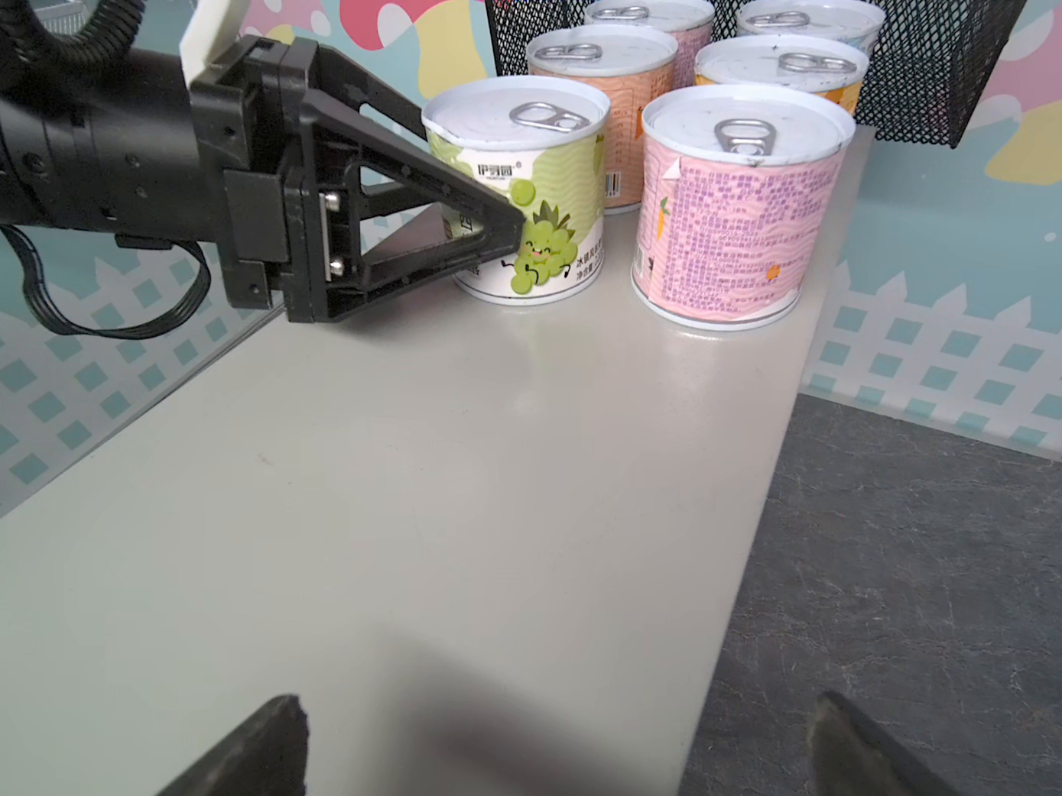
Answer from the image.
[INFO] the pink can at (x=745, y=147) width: 6.4 centimeters.
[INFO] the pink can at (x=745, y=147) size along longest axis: 9.4 centimeters.
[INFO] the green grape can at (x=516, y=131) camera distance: 18.7 centimeters.
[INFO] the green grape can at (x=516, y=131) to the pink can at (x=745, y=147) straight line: 8.1 centimeters.
